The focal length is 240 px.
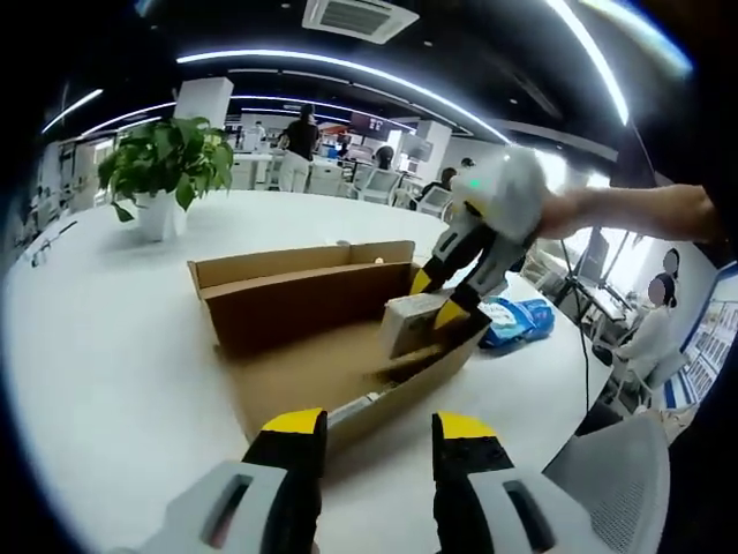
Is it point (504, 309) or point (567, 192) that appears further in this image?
point (504, 309)

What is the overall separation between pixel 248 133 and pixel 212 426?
554.2 cm

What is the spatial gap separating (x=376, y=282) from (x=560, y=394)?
0.390 m

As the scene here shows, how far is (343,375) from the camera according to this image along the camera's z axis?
0.266 meters

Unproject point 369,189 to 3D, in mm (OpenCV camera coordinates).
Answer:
(-117, -1237, 2511)

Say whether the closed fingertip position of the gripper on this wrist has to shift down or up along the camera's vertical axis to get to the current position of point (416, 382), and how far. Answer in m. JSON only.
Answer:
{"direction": "down", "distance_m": 0.023}

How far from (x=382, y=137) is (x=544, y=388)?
132.98 inches

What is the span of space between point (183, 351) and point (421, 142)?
12.841ft

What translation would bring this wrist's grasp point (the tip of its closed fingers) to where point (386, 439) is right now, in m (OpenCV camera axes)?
(0.009, 0.089, 0.093)

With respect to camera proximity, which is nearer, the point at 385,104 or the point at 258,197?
the point at 258,197

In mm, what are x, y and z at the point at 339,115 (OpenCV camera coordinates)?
(-980, -4470, 4570)

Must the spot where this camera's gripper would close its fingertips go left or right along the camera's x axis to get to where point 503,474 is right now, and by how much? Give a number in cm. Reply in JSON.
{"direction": "right", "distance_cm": 3.9}

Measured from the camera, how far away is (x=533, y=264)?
2.124 metres

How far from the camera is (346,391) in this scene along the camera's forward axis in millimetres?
248

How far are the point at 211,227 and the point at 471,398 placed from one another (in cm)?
67.4

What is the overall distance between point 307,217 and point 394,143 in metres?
3.437

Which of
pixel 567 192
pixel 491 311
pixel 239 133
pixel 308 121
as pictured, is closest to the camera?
pixel 567 192

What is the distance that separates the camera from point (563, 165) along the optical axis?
2.964 metres

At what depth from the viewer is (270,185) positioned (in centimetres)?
250.3

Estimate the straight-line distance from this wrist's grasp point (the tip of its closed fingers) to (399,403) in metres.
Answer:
0.104

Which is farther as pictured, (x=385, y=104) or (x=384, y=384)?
(x=385, y=104)

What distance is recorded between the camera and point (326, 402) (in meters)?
0.231

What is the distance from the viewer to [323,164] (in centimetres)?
261.3

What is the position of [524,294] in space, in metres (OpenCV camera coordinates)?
(0.462, -0.019, 0.682)

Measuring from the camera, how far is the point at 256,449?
0.209ft

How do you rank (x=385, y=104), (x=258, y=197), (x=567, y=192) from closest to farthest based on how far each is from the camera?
(x=567, y=192) < (x=258, y=197) < (x=385, y=104)

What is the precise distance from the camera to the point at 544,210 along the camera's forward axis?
0.185 meters
